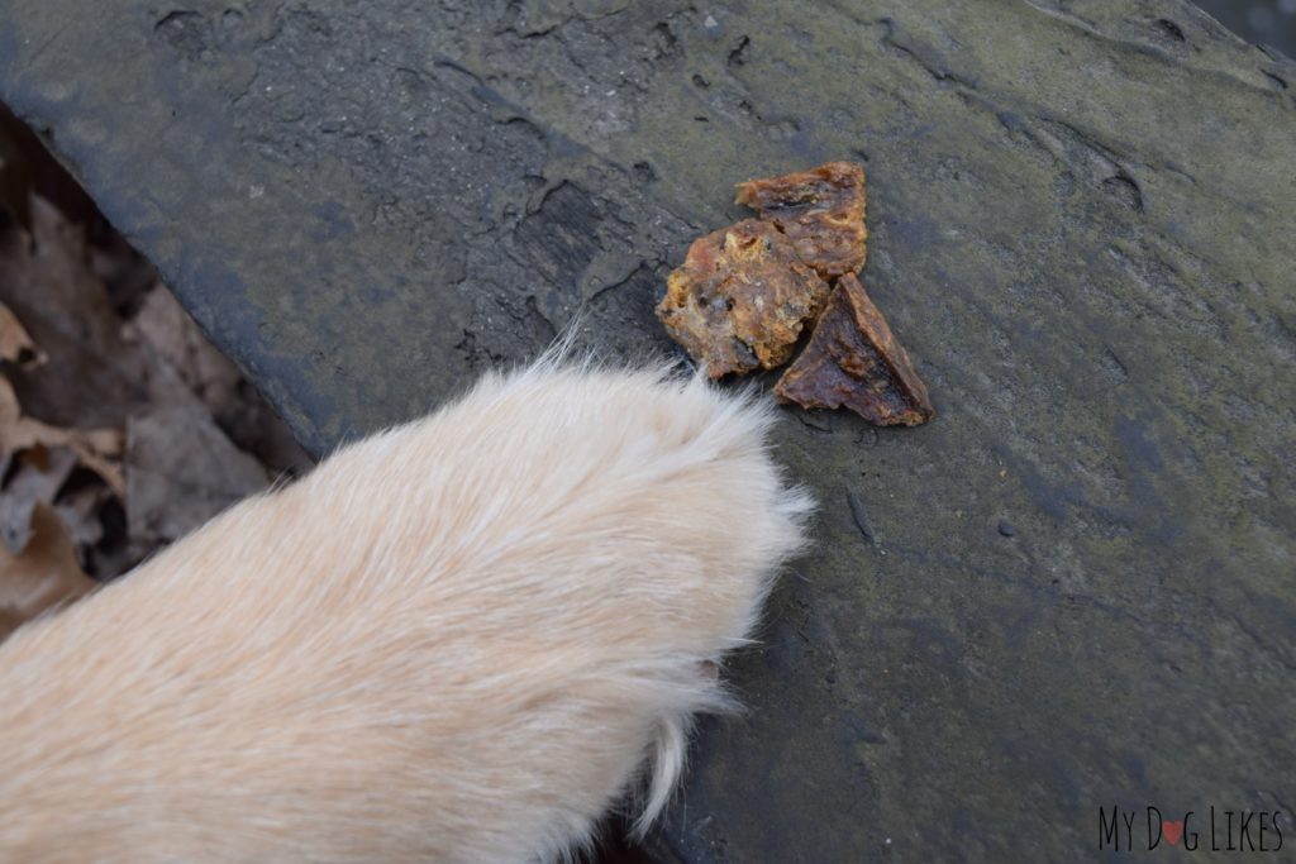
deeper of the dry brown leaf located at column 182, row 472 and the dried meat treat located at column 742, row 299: dry brown leaf
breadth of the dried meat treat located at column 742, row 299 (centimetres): 3.5
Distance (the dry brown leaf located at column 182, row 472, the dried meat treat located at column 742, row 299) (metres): 0.209
